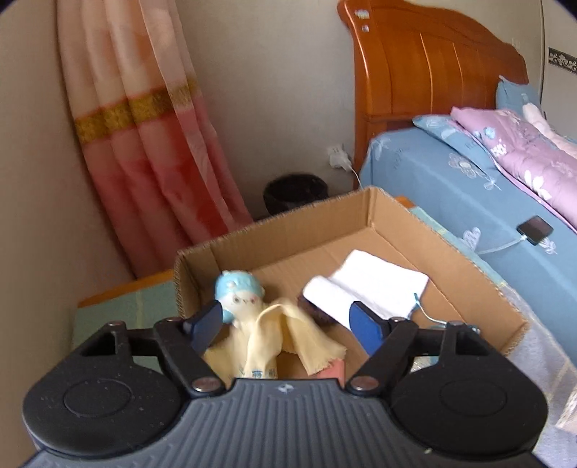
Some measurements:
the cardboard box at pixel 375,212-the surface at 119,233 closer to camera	the cardboard box at pixel 375,212
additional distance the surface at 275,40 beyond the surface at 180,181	19.3 cm
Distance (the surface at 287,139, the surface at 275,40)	41.8 cm
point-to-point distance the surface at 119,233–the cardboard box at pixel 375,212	56.6 cm
